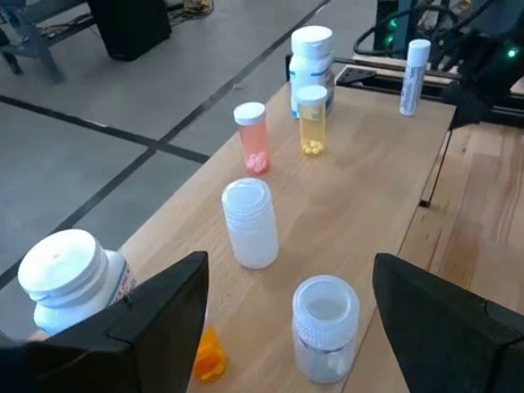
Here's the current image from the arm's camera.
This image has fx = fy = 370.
what in-plane offset gets the end effector aligned with the seemingly orange bottle at pixel 211,358 in the wrist cam view
Roughly is fine. Say it as you would aloud.
Four centimetres left / ten centimetres down.

what in-plane offset gets the end effector aligned with the white bottle at pixel 75,276 in the wrist cam view
Roughly is fine. Say it as you would aloud.
Ten centimetres left / four centimetres down.

How far ahead, along the approach direction, is the orange-pink vial at pixel 248,113 from the gripper fingers? Roughly is fine. Say it as you would aloud.
Twenty-two centimetres.

Robot, how far forward along the tool axis is the white vial at pixel 248,210 from your fingertips? Roughly is fine. Say it as you would aloud.
Twelve centimetres.

Given the gripper's current pointing direction, how far ahead of the fingertips is the seemingly orange bottle at pixel 211,358? Roughly is fine. Say it as you would aloud.
Seven centimetres.

Up or down, going by the wrist camera, to point the end effector at the orange-pink vial at pixel 248,113?
Up.

